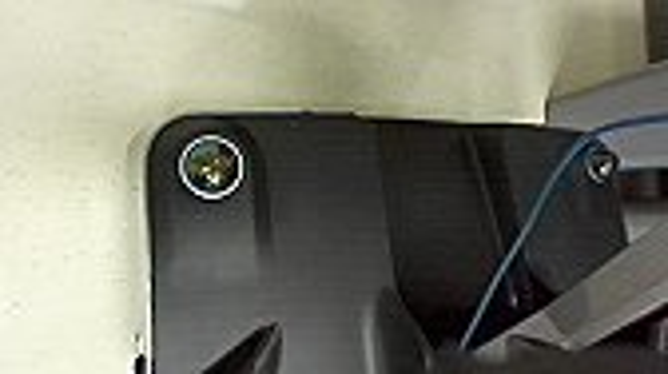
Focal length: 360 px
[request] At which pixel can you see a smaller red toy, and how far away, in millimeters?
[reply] I can't find the smaller red toy in this picture.
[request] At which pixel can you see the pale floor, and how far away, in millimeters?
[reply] (69, 200), 511 millimetres
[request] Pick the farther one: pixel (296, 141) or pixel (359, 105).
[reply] pixel (359, 105)
